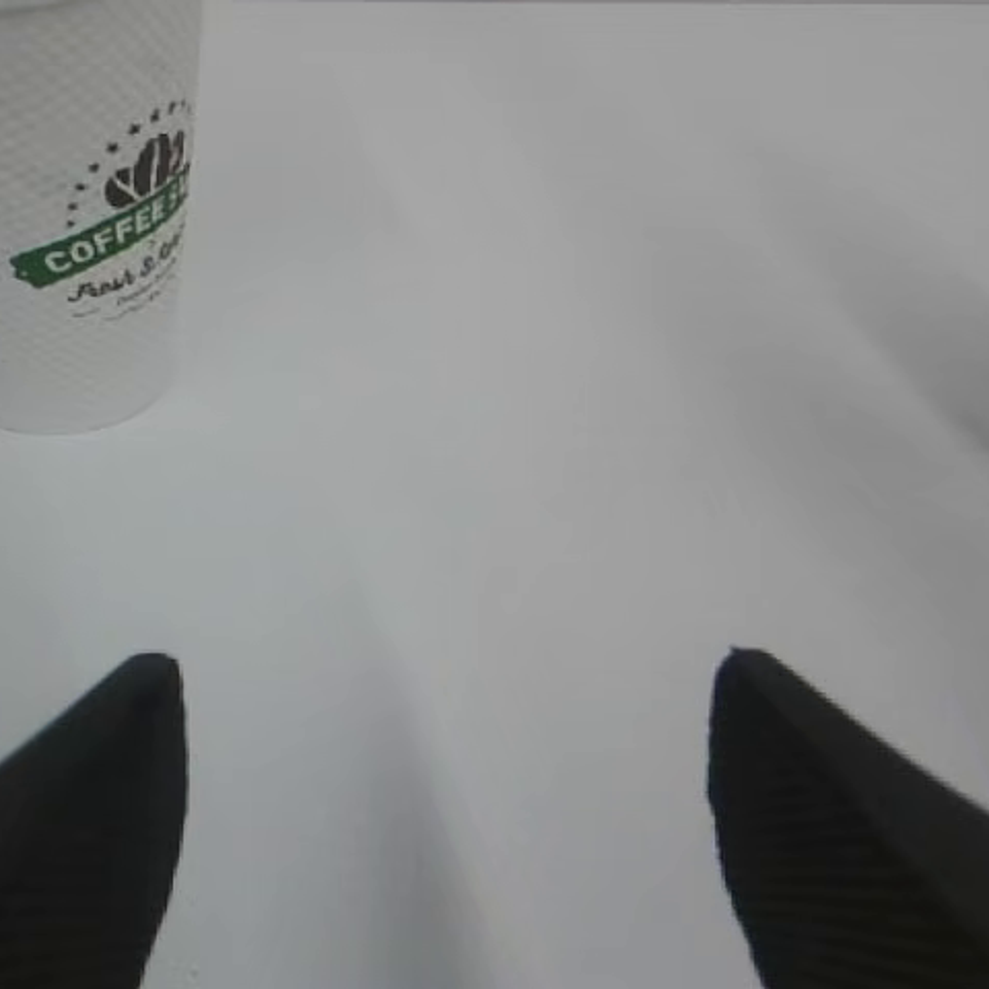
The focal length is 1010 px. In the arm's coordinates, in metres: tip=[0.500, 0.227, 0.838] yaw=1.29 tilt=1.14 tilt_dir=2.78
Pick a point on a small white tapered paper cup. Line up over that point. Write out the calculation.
Small white tapered paper cup: pixel (17, 205)
Going straight down, the gripper lands at: (364, 960)
Gap right in the image ≈ -0.080 m
Gap up in the image ≈ 0.107 m
Image right, in the arm's axes = (cos(yaw), sin(yaw)) = (cos(1.29), sin(1.29)) = (0.277, 0.961)
Image up, in the arm's axes = (-sin(yaw), cos(yaw)) = (-0.961, 0.277)
Move = gap right * image right + gap up * image up = -0.080 * (0.277, 0.961) + 0.107 * (-0.961, 0.277) = (-0.125, -0.047) m
New position = tip + move = (0.500, 0.227) + (-0.125, -0.047) = (0.375, 0.180) m
Distance to move = sqrt((-0.125)^2 + (-0.047)^2) = 0.134 m
Lined up before moving (within 0.02 m)? 0.134 >= 0.02, so no
